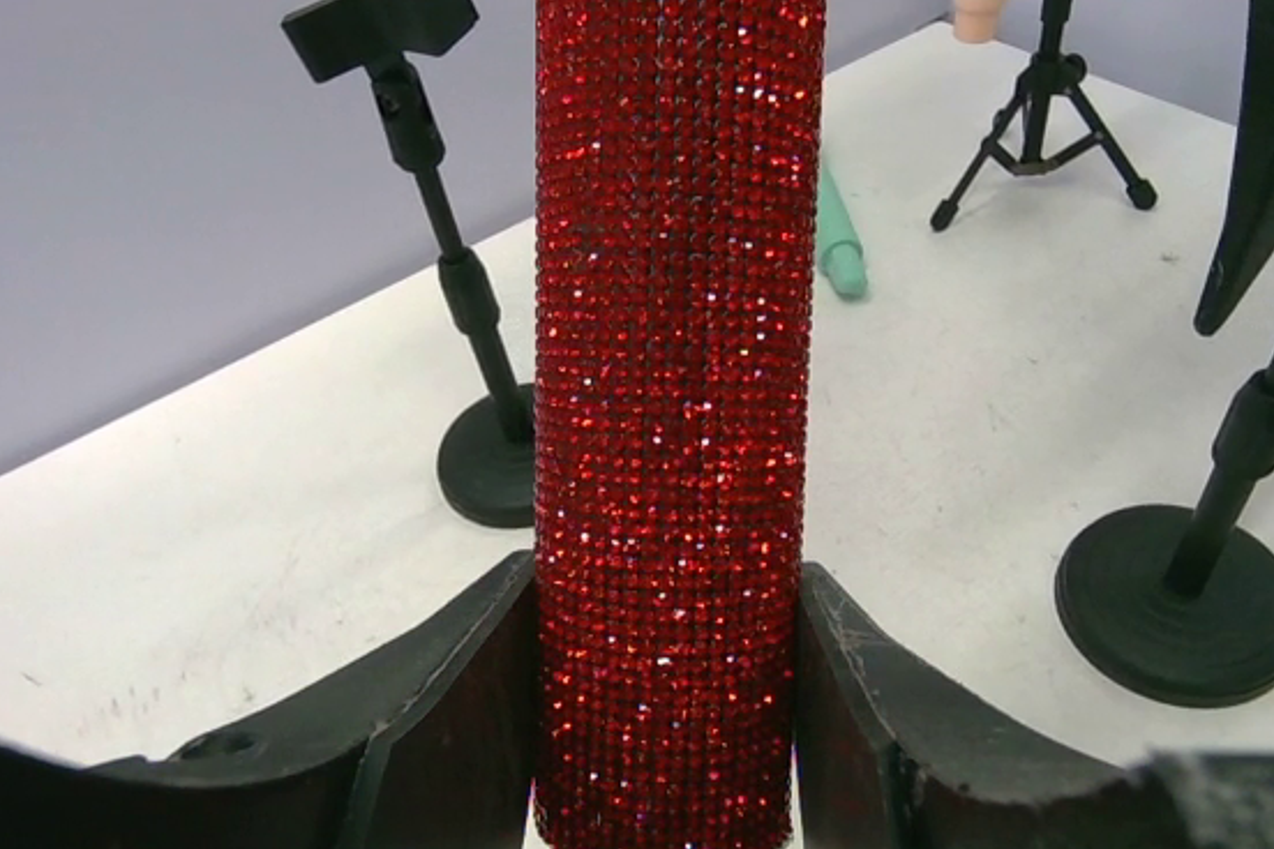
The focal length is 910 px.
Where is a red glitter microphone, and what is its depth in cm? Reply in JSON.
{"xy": [679, 19], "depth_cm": 10.3}
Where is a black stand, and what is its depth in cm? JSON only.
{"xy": [1053, 77], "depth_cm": 61.8}
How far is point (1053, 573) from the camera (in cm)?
46.5
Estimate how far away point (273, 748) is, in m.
0.071
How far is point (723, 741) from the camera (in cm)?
11.6
